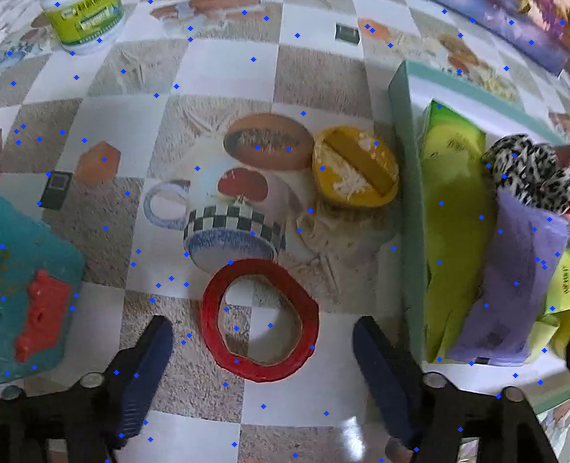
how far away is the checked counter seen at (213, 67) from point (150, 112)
About 5.3 centimeters.
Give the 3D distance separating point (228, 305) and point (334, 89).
About 15.3 centimeters.
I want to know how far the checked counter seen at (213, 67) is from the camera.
About 17.8 centimeters.
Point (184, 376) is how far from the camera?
About 12.9 centimeters.
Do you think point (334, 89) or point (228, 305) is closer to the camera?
Point (228, 305).
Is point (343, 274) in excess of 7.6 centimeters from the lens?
Yes.
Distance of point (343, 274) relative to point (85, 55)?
About 25.0 centimeters.
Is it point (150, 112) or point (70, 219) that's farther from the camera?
Point (150, 112).
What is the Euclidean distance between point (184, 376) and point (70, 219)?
About 10.7 centimeters.
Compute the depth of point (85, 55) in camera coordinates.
About 17.0 centimeters.
